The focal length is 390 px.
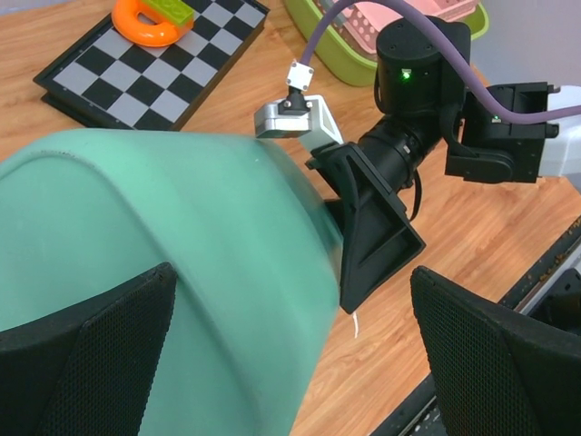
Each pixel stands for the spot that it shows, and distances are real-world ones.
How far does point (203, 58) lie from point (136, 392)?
51.2 centimetres

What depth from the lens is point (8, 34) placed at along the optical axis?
0.507m

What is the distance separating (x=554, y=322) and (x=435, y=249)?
210mm

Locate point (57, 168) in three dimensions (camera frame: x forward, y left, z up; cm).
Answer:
(15.0, 8.9, 1.9)

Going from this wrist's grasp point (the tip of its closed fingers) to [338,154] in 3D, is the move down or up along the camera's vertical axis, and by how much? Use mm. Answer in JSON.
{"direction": "up", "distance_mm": 66}

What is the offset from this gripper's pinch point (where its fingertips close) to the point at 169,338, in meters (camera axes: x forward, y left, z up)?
(0.002, 0.048, -0.027)

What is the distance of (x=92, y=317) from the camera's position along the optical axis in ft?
0.297

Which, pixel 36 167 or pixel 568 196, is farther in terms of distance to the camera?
pixel 568 196

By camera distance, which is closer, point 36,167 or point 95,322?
point 95,322

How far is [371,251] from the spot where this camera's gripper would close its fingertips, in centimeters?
16.6

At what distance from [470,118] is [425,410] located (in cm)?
37.0

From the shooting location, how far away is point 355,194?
0.947ft

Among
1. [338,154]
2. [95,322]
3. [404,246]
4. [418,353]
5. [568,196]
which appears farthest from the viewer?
[568,196]

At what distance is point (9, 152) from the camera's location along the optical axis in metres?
0.456

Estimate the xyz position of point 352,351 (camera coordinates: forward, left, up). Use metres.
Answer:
(0.493, -0.079, -0.169)

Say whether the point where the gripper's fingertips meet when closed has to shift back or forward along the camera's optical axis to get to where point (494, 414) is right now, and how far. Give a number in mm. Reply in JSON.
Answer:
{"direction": "back", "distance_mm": 64}

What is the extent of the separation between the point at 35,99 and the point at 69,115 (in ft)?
0.147

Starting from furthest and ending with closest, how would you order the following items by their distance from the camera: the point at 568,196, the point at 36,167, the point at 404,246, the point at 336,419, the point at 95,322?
the point at 568,196 > the point at 336,419 > the point at 404,246 > the point at 36,167 > the point at 95,322

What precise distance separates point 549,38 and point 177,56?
66.3cm

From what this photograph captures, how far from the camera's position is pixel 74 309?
0.096 meters

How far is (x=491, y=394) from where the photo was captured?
0.285 feet

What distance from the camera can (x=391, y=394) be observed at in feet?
1.600

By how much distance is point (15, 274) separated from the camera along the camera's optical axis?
15.7 centimetres

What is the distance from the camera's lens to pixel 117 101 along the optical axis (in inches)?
18.85

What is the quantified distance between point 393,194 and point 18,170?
0.236 metres

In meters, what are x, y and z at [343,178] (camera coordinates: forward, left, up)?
(0.292, -0.039, 0.029)

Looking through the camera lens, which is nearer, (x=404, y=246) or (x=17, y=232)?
(x=17, y=232)
